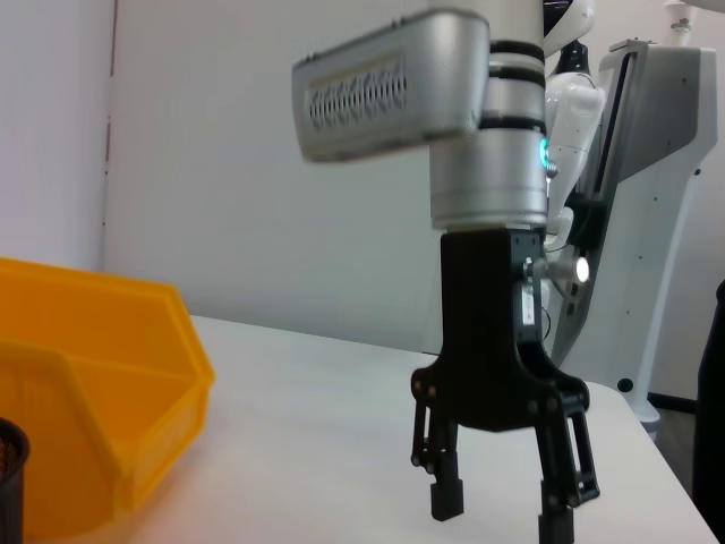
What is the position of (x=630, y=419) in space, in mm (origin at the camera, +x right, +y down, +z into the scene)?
(263, 139, 664)

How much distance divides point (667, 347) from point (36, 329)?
8.670 feet

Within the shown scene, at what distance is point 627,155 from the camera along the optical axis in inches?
73.78

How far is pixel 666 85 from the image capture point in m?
1.83

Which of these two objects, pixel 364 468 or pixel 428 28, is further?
pixel 364 468

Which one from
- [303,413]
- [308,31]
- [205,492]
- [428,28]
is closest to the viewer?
[428,28]

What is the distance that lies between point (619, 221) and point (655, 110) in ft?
1.00

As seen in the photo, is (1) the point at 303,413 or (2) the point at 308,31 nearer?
(1) the point at 303,413

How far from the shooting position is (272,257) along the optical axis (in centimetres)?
81.2

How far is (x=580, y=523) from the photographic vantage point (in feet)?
1.56

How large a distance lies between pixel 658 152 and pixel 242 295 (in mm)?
1453

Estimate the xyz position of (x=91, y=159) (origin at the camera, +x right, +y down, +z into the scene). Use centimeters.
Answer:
(-29.1, -12.8, 77.0)

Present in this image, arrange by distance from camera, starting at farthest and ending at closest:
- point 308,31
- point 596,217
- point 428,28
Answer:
point 596,217
point 308,31
point 428,28

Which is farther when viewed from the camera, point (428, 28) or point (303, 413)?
point (303, 413)

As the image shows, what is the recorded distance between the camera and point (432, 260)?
795 mm

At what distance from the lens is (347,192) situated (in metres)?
0.79

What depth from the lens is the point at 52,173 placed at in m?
0.69

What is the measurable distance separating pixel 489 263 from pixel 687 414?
281.6cm

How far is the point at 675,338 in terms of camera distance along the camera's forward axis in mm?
2679

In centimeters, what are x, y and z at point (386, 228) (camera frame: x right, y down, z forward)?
(3.7, -5.4, 79.3)

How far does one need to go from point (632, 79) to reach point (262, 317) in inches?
57.01

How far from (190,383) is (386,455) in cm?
16.3

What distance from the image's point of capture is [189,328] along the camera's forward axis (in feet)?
1.56
